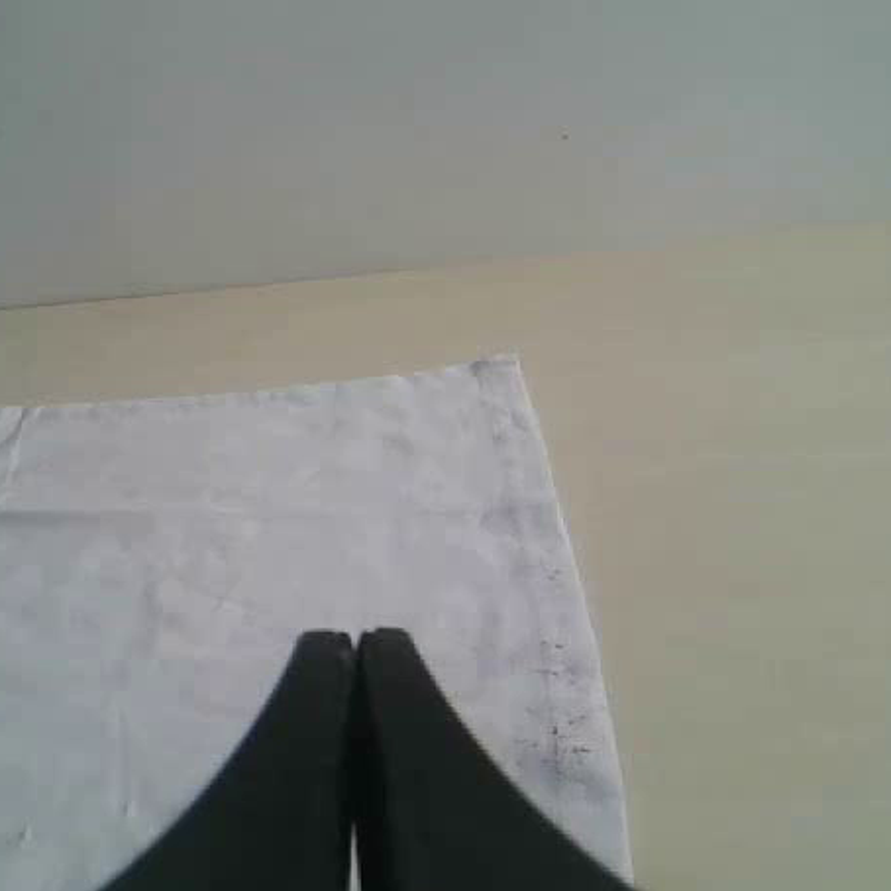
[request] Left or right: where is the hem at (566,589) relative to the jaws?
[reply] right
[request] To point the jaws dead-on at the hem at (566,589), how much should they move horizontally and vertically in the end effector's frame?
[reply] 0.088 meters right and 0.119 meters down
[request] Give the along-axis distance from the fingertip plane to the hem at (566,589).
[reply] 0.239 meters
